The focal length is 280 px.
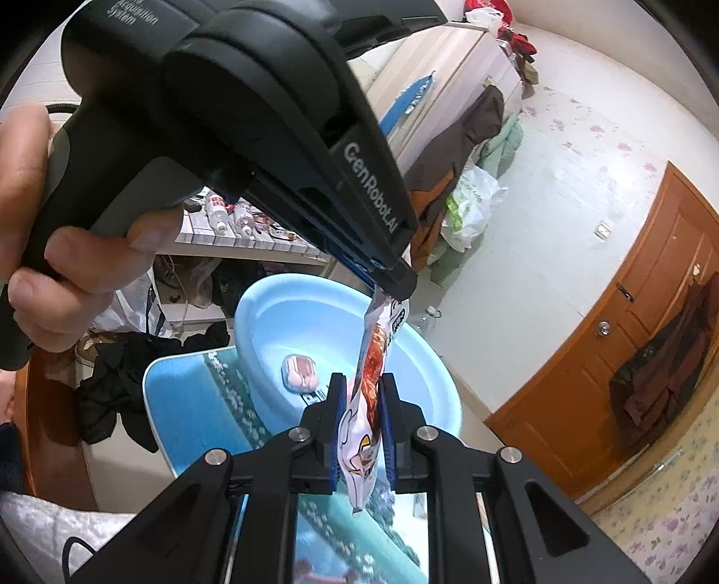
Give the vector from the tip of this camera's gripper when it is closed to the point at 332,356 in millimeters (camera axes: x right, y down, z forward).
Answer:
(-39, 30, 250)

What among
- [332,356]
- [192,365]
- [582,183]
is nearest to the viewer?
[192,365]

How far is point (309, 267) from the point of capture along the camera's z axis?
1196 mm

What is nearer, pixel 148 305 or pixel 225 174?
pixel 225 174

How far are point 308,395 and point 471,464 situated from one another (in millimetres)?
263

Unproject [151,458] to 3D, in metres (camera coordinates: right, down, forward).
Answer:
(-0.604, 0.432, 0.533)

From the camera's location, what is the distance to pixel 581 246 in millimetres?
1081

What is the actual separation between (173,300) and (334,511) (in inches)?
40.37

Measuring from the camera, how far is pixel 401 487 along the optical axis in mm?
65

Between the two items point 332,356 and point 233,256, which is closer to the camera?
point 332,356

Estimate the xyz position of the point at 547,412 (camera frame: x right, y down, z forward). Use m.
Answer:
(1.049, 0.581, 1.207)

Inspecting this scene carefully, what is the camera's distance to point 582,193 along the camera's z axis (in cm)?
103.1

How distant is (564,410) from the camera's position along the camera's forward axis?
114.0cm

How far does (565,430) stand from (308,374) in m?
1.591

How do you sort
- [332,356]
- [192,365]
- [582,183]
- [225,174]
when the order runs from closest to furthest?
[225,174] → [192,365] → [332,356] → [582,183]

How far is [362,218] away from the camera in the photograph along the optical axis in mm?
67

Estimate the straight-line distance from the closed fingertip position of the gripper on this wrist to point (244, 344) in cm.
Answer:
10.7

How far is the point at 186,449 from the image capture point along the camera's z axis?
0.177 meters

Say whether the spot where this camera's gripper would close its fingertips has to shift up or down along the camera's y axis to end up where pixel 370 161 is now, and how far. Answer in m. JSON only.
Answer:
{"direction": "up", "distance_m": 0.068}

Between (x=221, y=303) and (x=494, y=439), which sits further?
(x=494, y=439)

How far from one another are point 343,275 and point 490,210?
2.445ft

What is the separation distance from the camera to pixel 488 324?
1464mm

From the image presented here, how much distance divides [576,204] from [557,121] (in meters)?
0.550

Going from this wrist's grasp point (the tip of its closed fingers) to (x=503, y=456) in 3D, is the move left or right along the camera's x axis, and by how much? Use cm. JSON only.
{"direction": "right", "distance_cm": 4.0}

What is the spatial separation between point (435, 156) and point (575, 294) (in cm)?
101.1

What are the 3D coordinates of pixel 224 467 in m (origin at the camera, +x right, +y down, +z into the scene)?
(-0.037, 0.043, 0.059)

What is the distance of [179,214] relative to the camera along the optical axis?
0.068 m
